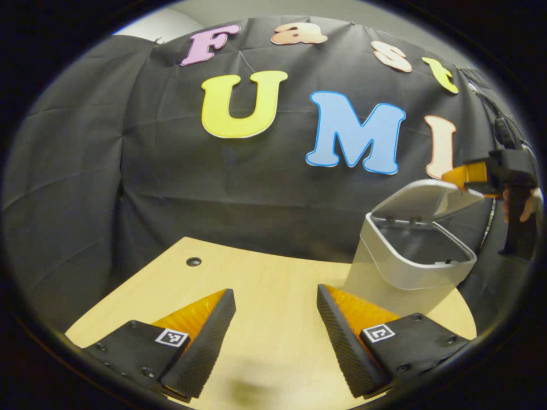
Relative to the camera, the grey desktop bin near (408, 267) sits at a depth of 10.6 in.
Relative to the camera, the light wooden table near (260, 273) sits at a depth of 33.4 in.
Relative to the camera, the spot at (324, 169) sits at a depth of 35.0 in.
